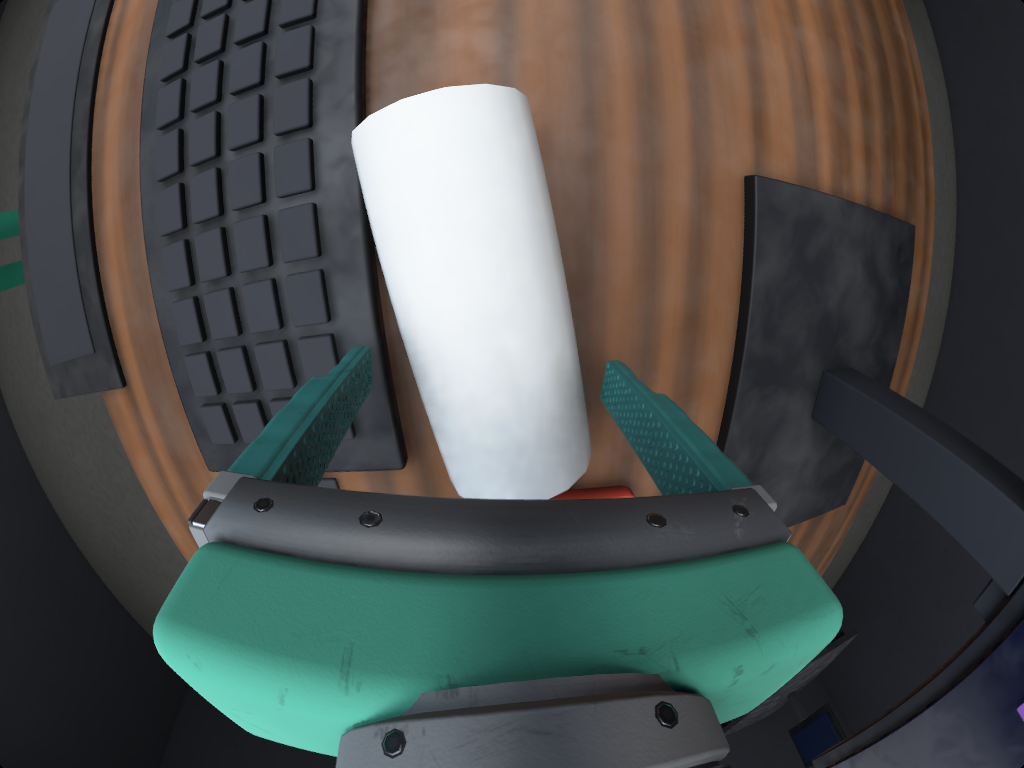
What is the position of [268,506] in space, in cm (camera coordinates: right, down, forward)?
(-5.0, 2.5, 6.5)

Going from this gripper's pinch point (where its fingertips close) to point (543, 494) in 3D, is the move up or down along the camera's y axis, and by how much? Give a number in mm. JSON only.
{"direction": "down", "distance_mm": 64}

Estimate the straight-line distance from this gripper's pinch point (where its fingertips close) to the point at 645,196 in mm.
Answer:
155

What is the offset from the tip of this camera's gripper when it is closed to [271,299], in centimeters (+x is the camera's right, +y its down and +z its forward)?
(-13.6, -4.6, -0.6)

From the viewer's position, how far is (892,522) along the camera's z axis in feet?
5.057

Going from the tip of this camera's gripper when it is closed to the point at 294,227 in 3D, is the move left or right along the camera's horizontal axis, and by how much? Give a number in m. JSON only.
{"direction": "left", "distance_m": 0.115}

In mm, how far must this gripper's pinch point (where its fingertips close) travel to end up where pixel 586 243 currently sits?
106

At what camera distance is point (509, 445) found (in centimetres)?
18.1

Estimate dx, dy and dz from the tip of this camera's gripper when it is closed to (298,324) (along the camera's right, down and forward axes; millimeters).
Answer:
(-119, -31, 2)

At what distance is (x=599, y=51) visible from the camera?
18.0cm

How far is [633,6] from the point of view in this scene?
0.163 meters

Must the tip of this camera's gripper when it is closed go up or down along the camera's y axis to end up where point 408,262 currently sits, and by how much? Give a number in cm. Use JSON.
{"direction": "up", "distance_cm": 4.5}

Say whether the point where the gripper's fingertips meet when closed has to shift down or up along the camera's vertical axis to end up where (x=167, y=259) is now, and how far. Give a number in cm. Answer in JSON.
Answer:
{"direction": "up", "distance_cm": 8.0}

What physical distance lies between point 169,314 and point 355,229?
0.166 meters

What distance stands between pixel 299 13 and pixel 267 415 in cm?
27.7

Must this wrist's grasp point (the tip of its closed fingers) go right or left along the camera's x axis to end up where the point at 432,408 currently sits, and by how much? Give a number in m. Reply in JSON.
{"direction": "left", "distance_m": 0.028}

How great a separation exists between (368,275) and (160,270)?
173 mm

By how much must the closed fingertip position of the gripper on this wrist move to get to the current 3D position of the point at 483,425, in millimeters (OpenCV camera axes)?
(-1, 25, -31)

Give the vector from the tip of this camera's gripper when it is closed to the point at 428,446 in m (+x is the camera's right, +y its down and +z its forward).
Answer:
(-0.050, 0.053, 0.073)

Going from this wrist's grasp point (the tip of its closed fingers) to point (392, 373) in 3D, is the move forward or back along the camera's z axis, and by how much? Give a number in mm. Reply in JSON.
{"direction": "forward", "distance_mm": 48}
